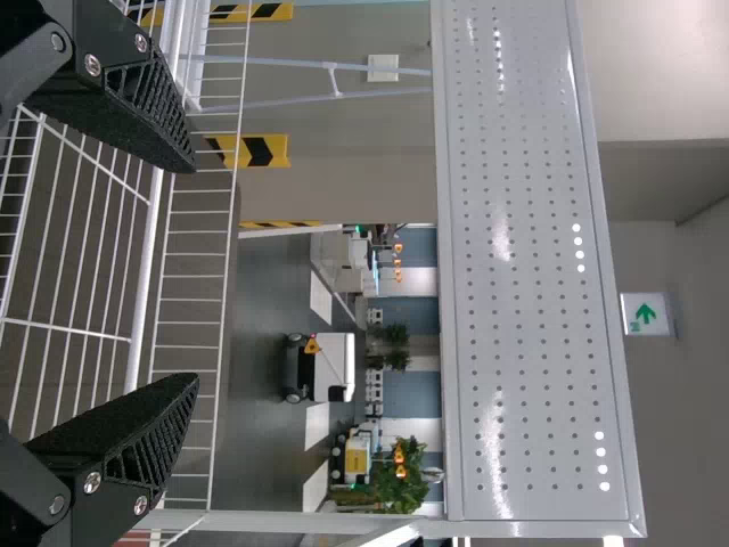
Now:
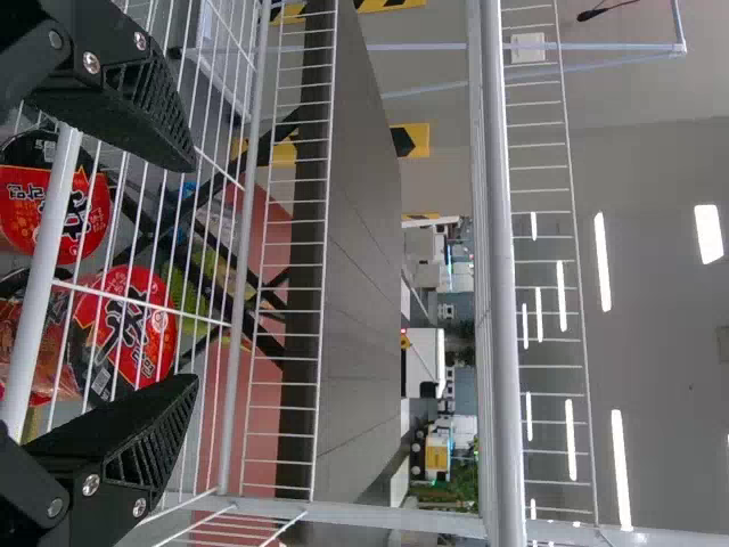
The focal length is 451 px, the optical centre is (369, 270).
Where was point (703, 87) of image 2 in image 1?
[608, 113]
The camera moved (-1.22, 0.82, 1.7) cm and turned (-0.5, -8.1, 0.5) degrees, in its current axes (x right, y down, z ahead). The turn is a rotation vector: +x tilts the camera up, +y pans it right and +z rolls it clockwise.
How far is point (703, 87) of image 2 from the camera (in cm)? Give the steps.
Match in image 1: (608, 113)
Lens distortion: small
Corrected for the turn = (608, 113) rotated by (0.5, 8.1, -0.5) degrees = (696, 91)
Parallax in x = 696 − 703 = -7 px, too small to triangulate
Estimated depth ≈ 146.9 cm
